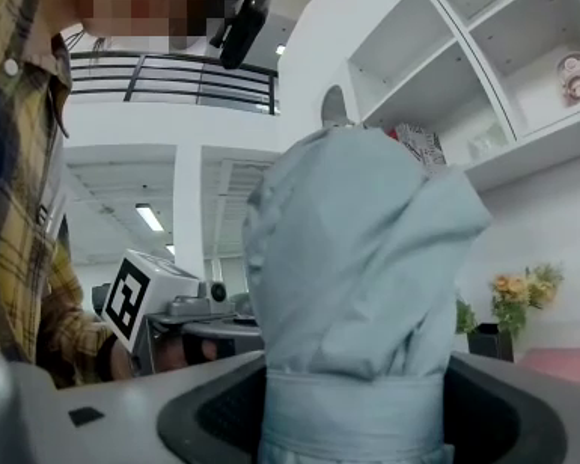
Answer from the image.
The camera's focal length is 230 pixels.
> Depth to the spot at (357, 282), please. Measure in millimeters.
74 mm.
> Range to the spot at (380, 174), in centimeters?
Close to 8.2 cm.
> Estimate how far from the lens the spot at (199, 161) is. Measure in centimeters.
Roughly 193.8 cm from the viewpoint.
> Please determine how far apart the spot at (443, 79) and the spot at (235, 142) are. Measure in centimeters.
That's roughly 189.4 cm.
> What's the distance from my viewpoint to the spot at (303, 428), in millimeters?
About 68 mm from the camera.
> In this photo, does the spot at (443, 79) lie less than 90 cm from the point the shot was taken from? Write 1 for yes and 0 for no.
1
